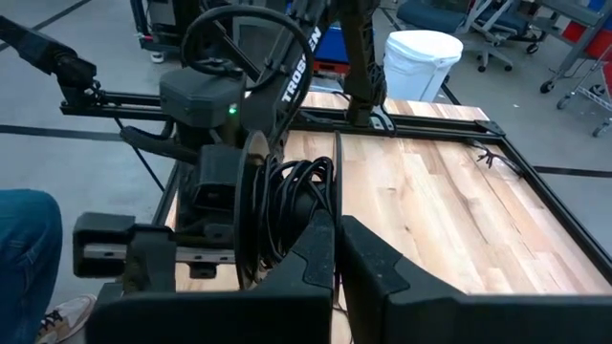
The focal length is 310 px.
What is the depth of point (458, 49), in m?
1.732
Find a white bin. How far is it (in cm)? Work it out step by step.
Pixel: (422, 52)
Edges: (384, 63), (449, 67)
Size in the image = √((449 - 384)² + (67 - 63)²) = 65 px
True size ≈ 36.4 cm
Distance from the camera = focal length · true size / size in the image = 310 · 36.4 / 65 = 173.6 cm
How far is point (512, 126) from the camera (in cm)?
244.3
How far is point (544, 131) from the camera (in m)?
2.443
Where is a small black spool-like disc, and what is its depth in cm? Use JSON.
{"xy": [255, 149], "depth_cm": 12.9}
